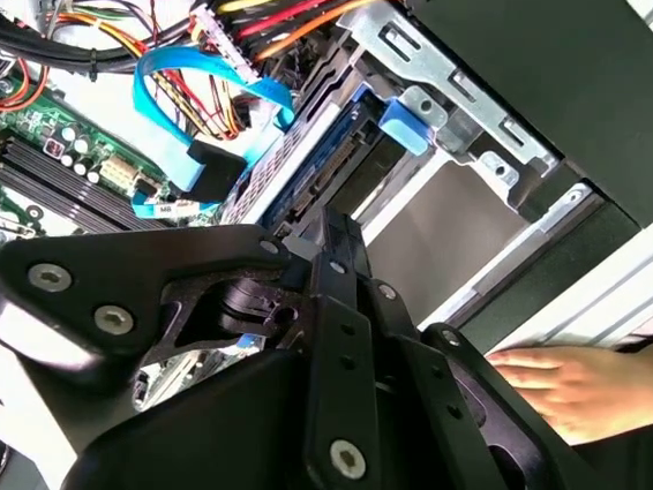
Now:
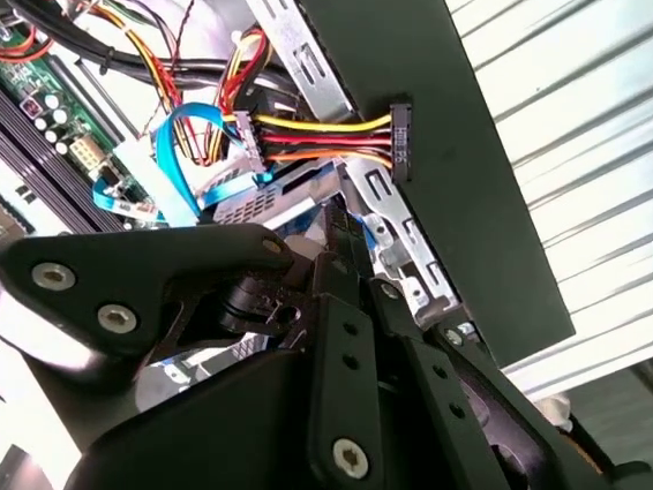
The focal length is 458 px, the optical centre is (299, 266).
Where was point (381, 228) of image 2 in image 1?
[426, 103]
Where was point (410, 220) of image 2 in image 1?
[457, 73]
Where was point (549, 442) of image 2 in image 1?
on the gripper
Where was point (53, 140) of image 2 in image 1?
[83, 171]
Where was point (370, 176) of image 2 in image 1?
[387, 34]
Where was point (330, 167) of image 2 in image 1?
[349, 69]
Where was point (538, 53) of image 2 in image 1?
out of view
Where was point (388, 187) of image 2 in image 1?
[412, 38]
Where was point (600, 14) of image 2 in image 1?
out of view
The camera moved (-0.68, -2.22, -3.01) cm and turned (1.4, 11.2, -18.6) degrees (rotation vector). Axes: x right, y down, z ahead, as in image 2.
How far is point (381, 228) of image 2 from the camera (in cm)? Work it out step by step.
Same point in image 1: (426, 103)
Lens distortion: small
Corrected for the turn = (426, 103) rotated by (-1.4, -11.2, 18.6) degrees = (375, 154)
Parallax in y = 154 - 228 = -74 px
Pixels from centre = 154 - 266 = -112 px
Depth = (focal length * move down - pixels from centre * move ahead) / parallax = (458 * (-2.22) - (-112) * (-3.01)) / (-74) = (-1016.76 - 337.12) / (-74) = -1353.88 / (-74) = 18.3 cm
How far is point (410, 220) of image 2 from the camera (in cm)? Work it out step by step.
Same point in image 1: (457, 73)
Lens distortion: small
Corrected for the turn = (457, 73) rotated by (-1.4, -11.2, 18.6) degrees = (410, 139)
Parallax in y = 139 - 220 = -81 px
Pixels from centre = 139 - 266 = -127 px
Depth = (focal length * move down - pixels from centre * move ahead) / parallax = (458 * (-2.22) - (-127) * (-3.01)) / (-81) = (-1016.76 - 382.27) / (-81) = -1399.03 / (-81) = 17.3 cm
